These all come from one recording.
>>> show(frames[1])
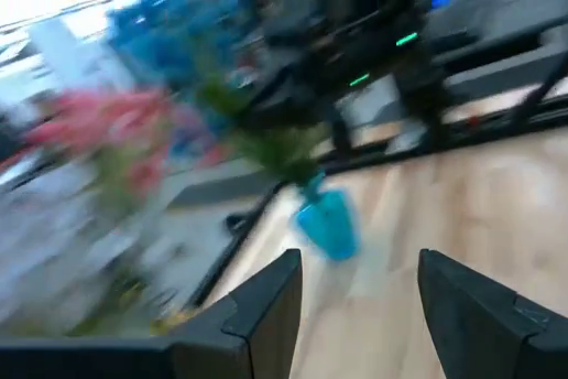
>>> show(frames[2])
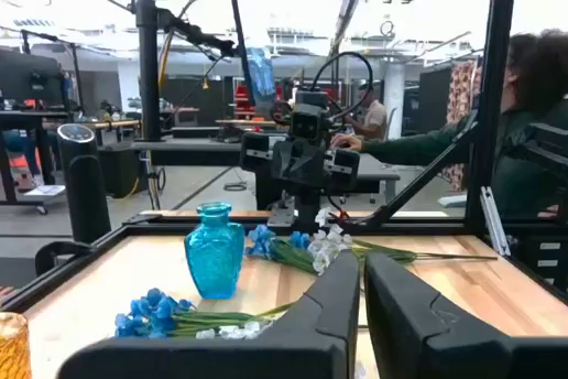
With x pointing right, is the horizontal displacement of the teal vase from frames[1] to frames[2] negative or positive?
negative

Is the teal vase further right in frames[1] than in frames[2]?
yes

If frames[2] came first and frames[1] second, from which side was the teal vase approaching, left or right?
left

